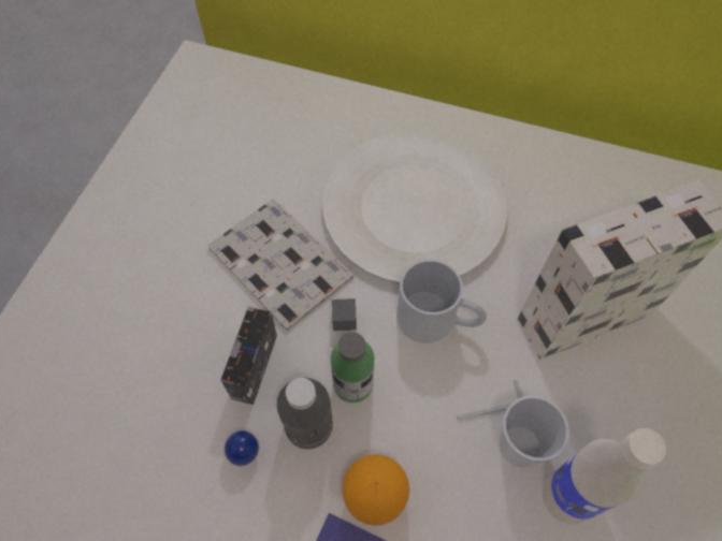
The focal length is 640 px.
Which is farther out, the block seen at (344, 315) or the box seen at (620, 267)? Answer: block
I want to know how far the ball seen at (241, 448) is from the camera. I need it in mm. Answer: 717
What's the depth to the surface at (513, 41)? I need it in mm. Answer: 973
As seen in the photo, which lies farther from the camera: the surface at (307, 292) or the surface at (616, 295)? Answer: surface at (307, 292)
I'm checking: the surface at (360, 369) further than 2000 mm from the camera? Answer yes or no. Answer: No.
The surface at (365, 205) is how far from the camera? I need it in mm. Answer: 922
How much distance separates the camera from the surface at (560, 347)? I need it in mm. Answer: 793
